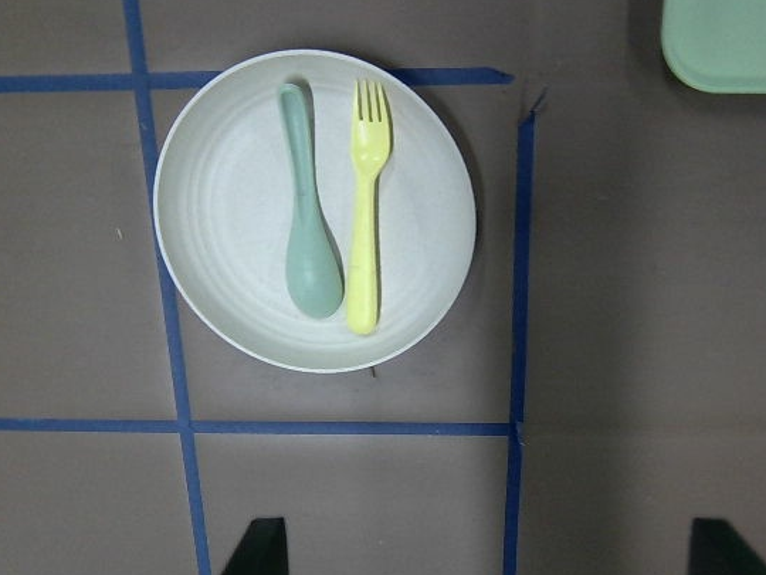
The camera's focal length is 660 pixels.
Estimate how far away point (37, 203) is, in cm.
43.8
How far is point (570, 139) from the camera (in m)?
0.41
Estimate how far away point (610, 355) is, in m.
0.46
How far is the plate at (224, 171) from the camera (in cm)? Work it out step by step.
True span ≈ 20.3 cm
Edges: (196, 94), (431, 328)
Apparent span = sqrt((431 - 196)^2 + (328 - 94)^2) = 332 px
Depth = focal length * true span / apparent span = 660 * 20.3 / 332 = 40.4 cm
